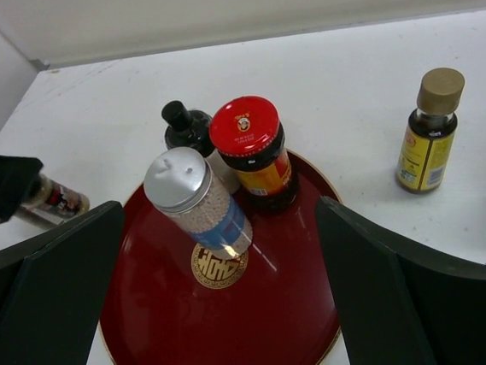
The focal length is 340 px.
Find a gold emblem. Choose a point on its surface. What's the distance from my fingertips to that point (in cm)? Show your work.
Where the fingertips would meet: pixel (218, 206), depth ≈ 14.9 cm
Gold emblem: pixel (218, 264), depth ≈ 38.6 cm
Ahead = object depth - fingertip depth = 38.6 - 14.9 = 23.7 cm
Right of the fingertips ≈ -0.8 cm
Down from the fingertips ≈ 9.8 cm
Total distance = √(ahead² + right² + down²) = √(23.7² + (-0.8)² + 9.8²) = 25.7 cm
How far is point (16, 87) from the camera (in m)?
0.812
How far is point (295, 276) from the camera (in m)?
0.352
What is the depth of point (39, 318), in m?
0.084
